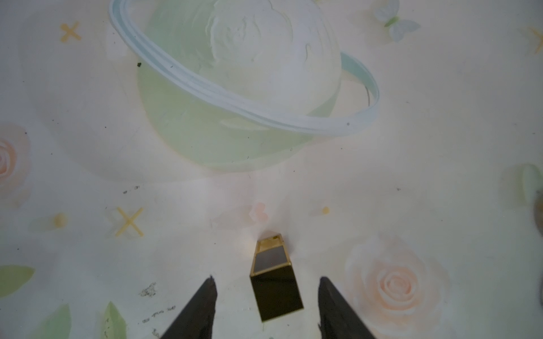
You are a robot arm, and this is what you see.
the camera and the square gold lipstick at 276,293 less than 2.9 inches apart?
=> no
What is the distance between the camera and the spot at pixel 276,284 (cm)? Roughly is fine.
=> approx. 10 centimetres
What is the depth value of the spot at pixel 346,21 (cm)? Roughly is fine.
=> approx. 19 centimetres
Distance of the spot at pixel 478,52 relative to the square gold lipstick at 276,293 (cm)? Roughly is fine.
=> approx. 28 centimetres
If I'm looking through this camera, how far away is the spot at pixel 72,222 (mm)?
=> approx. 173 millimetres
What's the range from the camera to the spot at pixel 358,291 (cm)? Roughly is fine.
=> approx. 17 centimetres
